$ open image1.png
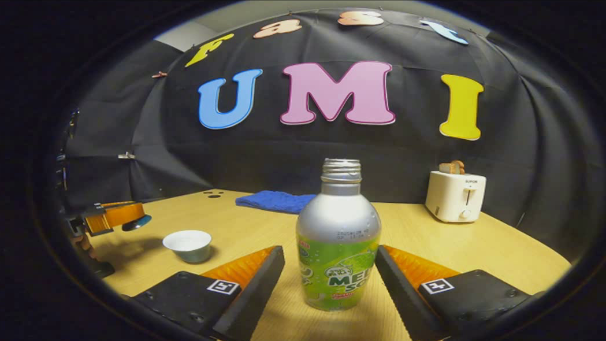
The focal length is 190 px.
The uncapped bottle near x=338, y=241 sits 11.5 cm from the camera.
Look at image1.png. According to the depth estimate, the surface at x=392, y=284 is 8.8 cm from the camera.
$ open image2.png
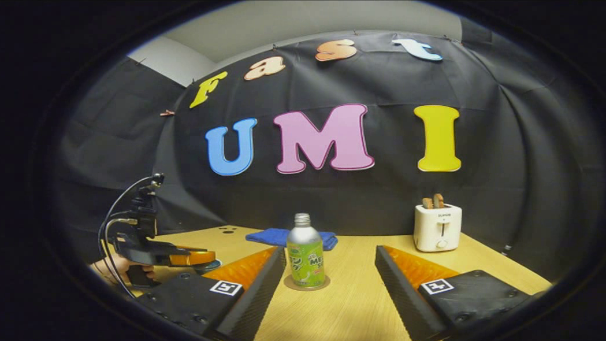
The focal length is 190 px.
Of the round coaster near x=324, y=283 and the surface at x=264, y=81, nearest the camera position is the round coaster near x=324, y=283.
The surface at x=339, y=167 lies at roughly 76.6 cm from the camera.
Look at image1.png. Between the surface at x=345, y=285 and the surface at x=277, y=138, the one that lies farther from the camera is the surface at x=277, y=138.
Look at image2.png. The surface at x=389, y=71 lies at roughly 70.8 cm from the camera.
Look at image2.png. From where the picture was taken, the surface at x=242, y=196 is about 95.6 cm away.
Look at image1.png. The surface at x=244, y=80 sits 78.6 cm from the camera.
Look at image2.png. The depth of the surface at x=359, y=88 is 75.7 cm.
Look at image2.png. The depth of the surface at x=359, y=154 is 73.7 cm.
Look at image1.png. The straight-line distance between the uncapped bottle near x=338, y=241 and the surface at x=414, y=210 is 54.5 cm.
